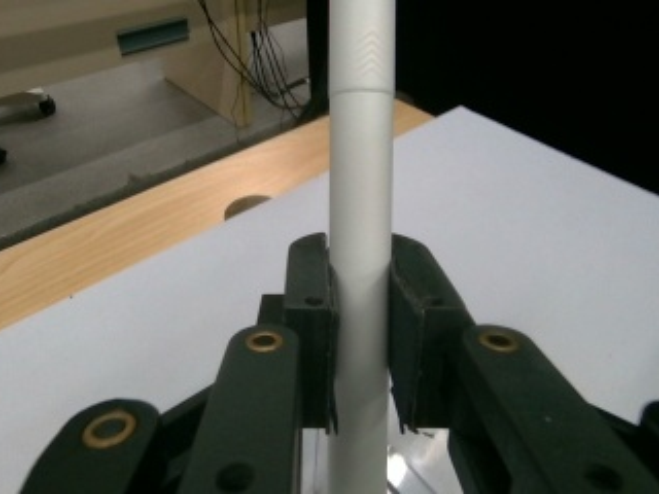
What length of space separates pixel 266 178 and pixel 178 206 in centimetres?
8.4

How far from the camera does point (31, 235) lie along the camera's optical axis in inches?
46.79

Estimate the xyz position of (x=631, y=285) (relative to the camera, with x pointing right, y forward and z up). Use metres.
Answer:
(0.198, 0.301, -0.025)

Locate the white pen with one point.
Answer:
(361, 204)

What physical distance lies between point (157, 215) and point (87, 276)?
7.6cm

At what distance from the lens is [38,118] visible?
64.21 inches

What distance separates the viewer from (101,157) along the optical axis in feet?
4.811

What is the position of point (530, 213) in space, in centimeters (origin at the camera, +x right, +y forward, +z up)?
(15.4, 35.2, 2.6)

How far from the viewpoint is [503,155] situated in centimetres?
40.8

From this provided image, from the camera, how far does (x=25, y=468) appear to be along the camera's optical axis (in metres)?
0.195

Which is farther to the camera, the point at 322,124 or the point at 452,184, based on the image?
the point at 322,124

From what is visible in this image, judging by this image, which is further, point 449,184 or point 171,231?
point 449,184

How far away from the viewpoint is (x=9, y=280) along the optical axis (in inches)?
11.73

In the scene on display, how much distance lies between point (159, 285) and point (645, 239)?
34.2 centimetres

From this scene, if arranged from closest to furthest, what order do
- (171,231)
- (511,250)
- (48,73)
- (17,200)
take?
(511,250) → (171,231) → (48,73) → (17,200)

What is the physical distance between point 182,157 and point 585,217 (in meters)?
1.371

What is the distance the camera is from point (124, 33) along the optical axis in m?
1.220

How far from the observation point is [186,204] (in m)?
0.370
